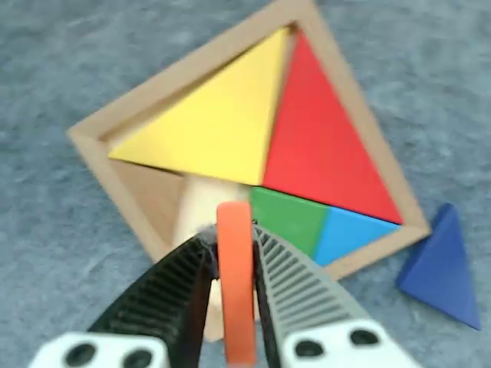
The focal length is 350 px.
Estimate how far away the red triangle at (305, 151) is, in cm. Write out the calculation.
Actual span: about 4.3 cm
Edge pixels: (265, 173), (352, 127)
Apparent span = sqrt((352 - 265)^2 + (173 - 127)^2) = 98 px
Depth = focal length * actual span / apparent span = 350 * 4.3 / 98 = 15.4 cm
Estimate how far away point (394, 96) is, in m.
0.157
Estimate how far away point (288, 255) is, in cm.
11.1
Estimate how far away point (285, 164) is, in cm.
15.4
